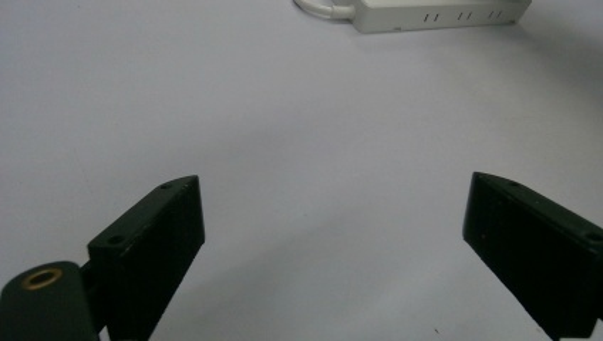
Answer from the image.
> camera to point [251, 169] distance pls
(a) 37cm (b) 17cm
b
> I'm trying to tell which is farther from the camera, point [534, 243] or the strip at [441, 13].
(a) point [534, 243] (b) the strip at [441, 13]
b
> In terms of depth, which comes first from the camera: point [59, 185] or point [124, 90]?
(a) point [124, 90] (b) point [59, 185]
b
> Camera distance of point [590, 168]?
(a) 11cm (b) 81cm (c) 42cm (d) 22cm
d
